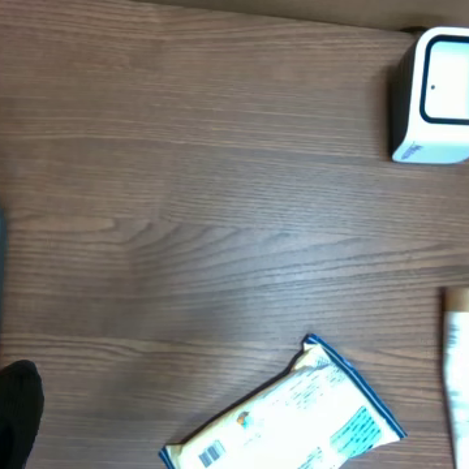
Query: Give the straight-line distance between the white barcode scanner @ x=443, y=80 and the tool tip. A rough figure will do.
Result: Close to 42cm.
